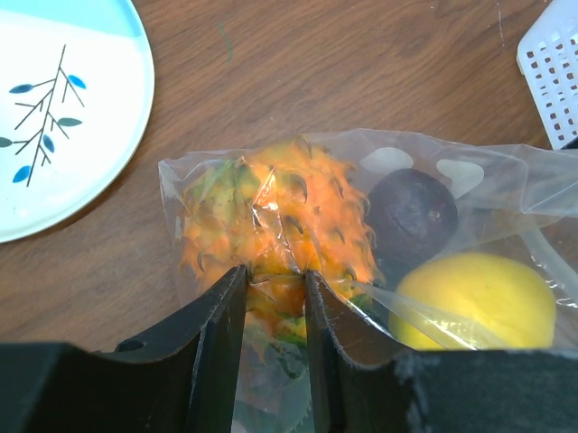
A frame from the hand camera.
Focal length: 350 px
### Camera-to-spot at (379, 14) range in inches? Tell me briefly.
Roughly 11.0 inches from the viewpoint.

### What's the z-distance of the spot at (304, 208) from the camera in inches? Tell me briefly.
Somewhere near 6.0 inches.

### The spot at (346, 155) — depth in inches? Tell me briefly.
It's roughly 10.3 inches from the lens.

